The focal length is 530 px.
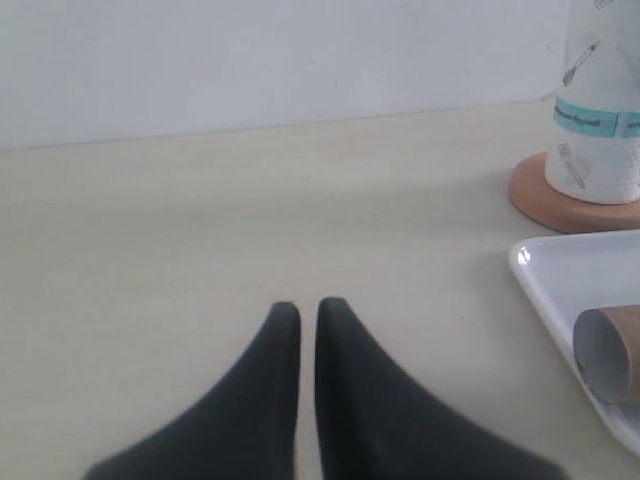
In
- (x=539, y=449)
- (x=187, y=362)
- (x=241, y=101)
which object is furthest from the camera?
(x=241, y=101)

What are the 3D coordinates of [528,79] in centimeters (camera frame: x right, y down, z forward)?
(26.3, -20.3, 68.1)

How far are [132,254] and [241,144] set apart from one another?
9.04 inches

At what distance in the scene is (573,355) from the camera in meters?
0.332

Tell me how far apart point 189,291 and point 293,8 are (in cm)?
35.8

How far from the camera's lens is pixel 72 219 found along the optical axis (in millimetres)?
518

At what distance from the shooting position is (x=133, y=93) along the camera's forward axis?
2.071ft

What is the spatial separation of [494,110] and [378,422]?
2.204ft

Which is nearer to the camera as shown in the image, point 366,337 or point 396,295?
point 366,337

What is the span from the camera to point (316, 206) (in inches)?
20.09

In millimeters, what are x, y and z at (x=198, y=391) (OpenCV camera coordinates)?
(-76, 94, 336)

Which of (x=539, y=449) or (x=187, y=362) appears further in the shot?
(x=187, y=362)

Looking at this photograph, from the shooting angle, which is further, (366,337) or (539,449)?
(539,449)

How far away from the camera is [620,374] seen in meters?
0.278

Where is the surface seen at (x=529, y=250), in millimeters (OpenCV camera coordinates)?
(162, 8, 421)

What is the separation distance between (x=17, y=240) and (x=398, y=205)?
1.161 feet

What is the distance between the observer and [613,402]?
0.294 m

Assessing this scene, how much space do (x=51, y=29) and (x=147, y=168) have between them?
0.182m

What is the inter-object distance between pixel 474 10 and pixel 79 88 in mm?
469

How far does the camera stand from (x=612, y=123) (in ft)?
1.349

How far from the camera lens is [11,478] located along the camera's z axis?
0.295 metres

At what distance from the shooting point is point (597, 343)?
0.970 feet

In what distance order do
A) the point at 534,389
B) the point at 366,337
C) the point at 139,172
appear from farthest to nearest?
the point at 139,172
the point at 534,389
the point at 366,337
